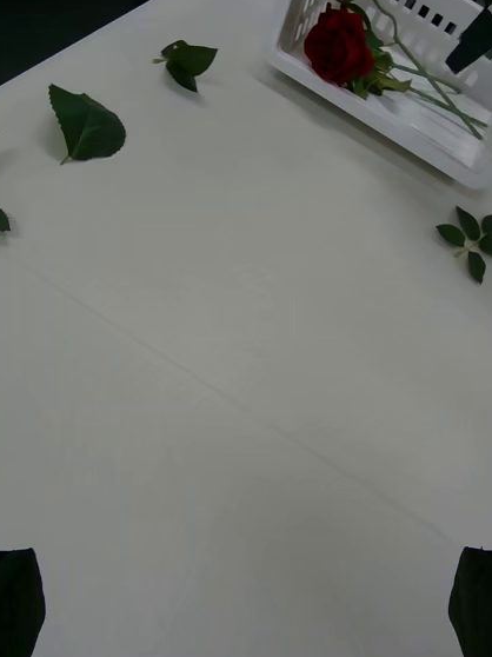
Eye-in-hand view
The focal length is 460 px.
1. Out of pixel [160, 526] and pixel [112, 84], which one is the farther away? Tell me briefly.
Pixel [112, 84], by depth.
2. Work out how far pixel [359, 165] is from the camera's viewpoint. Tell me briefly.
Around 617 millimeters.
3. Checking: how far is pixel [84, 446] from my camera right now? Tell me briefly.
360 millimeters from the camera.
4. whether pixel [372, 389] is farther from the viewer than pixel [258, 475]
yes
